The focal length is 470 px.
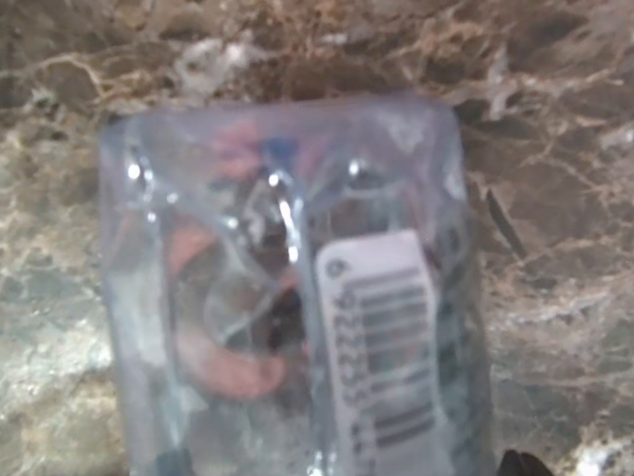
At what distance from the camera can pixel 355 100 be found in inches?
3.59

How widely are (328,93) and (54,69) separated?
5.3cm

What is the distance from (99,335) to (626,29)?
126 mm

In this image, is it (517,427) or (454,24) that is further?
(517,427)

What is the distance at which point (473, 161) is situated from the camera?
0.319 ft

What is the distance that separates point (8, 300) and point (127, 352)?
0.030m

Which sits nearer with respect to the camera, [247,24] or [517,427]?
[247,24]

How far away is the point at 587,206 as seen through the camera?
0.327ft

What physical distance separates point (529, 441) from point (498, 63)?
3.26 inches

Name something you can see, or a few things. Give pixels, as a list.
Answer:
- clear bottle [292, 285]

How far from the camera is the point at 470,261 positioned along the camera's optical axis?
10.0 centimetres

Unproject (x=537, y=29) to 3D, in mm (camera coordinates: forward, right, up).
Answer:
(90, 45, 39)

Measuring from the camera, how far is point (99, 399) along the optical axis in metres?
0.110

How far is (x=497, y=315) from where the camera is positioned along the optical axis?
106 millimetres

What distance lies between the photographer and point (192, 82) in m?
0.093

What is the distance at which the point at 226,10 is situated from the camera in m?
0.090

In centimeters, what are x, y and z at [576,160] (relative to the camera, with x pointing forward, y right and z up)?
(9.7, 5.5, 1.5)
